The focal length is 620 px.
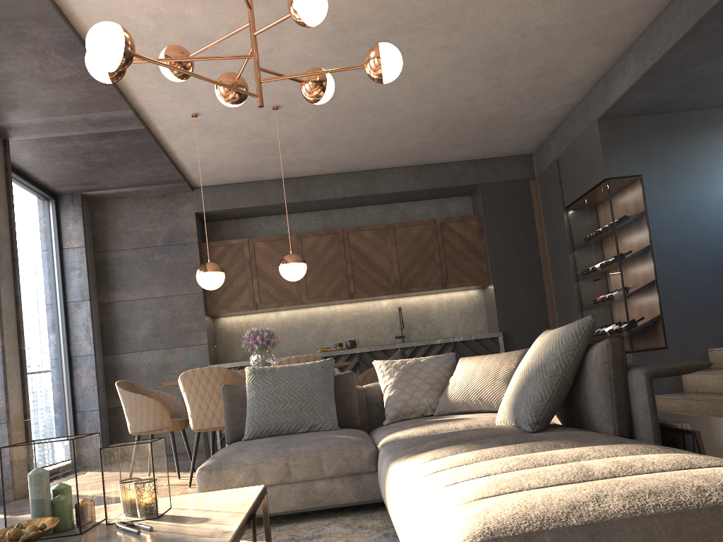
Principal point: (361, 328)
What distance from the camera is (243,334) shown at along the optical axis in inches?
303

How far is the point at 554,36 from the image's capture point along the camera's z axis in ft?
15.7

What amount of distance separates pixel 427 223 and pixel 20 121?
4.37 metres

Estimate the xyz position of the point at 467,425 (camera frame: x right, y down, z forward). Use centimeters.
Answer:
(50, 47, 298)

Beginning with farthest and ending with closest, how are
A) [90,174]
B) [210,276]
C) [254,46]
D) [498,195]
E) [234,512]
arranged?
[498,195] → [90,174] → [210,276] → [254,46] → [234,512]

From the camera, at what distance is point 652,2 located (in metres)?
4.46

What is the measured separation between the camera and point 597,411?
88.3 inches

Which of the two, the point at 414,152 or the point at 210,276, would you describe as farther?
the point at 414,152

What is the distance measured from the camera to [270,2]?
12.9ft

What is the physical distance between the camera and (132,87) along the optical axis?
4.80 metres

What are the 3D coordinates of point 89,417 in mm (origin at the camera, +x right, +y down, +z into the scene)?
(-2938, 964, 6730)

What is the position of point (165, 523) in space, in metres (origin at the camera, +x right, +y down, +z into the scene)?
(-0.54, 0.54, 1.72)

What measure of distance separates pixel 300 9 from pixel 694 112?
455 cm

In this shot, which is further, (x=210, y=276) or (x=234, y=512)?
(x=210, y=276)

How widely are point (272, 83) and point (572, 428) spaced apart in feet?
12.7

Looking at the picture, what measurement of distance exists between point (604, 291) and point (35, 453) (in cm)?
549

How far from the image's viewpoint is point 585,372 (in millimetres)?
2326

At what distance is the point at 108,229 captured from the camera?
7.23 meters

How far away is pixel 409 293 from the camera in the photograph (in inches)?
298

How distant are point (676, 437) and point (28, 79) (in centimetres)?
465

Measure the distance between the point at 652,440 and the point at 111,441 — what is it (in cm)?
632

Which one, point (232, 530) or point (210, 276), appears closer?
point (232, 530)

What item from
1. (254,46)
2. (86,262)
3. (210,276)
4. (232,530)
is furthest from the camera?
(86,262)
